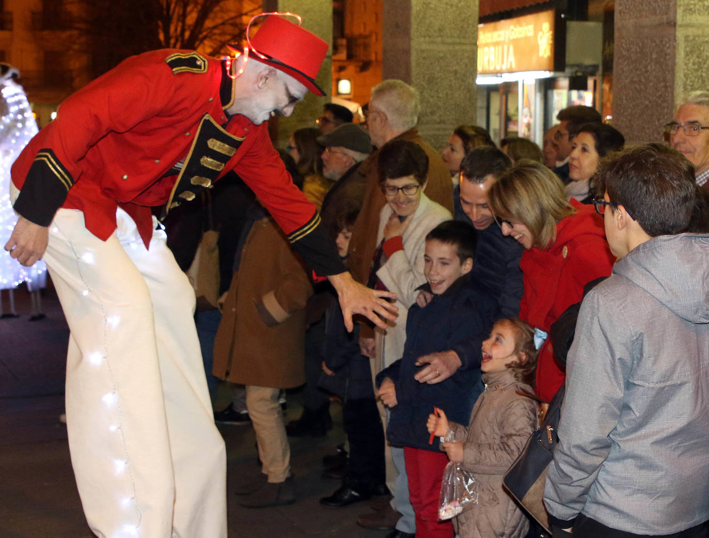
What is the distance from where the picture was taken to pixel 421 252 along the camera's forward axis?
4.27m

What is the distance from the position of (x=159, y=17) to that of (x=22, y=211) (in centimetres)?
2033

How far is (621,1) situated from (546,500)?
3.28m

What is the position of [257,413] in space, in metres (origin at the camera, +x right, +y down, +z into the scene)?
(-0.52, 0.78, 4.80)

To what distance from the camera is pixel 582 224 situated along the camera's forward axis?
11.1ft

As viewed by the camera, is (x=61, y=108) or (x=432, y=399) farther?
(x=432, y=399)

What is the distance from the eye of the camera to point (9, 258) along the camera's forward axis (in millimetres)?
8664

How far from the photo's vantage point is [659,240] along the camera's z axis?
7.82 ft

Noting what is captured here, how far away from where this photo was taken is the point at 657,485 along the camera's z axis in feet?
7.87

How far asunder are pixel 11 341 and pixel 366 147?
176 inches

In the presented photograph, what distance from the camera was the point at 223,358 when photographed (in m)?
5.04

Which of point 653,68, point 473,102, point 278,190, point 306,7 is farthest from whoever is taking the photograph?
point 306,7

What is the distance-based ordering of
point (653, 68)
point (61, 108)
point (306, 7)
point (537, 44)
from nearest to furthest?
1. point (61, 108)
2. point (653, 68)
3. point (306, 7)
4. point (537, 44)

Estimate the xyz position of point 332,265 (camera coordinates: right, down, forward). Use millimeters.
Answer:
(-95, -16, 3844)

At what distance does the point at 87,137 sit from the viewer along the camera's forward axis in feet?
9.59

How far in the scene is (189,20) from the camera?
23.2 metres

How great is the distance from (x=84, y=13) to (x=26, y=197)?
76.4 ft

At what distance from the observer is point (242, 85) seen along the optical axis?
328cm

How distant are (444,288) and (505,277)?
0.28m

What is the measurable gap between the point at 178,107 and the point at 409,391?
1589 mm

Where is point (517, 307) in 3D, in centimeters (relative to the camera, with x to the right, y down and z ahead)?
(69, 16, 379)

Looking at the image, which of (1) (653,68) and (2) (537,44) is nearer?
(1) (653,68)

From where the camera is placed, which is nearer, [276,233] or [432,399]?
[432,399]
